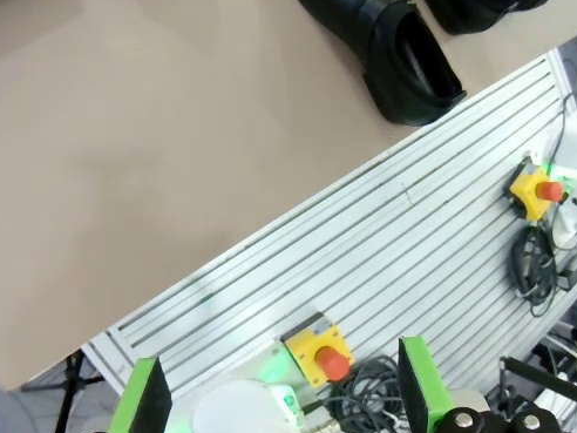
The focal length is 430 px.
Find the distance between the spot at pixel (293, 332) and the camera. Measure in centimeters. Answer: approx. 61.9 centimeters
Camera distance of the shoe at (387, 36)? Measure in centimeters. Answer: approx. 36.6 centimeters
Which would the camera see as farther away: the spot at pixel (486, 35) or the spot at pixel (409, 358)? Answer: the spot at pixel (486, 35)
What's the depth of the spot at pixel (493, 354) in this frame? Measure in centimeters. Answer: approx. 78.4 centimeters
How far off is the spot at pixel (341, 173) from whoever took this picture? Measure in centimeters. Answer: approx. 46.3 centimeters
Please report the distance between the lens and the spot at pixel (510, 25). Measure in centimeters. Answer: approx. 53.2 centimeters
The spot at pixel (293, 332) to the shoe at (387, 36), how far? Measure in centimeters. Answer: approx. 43.2 centimeters
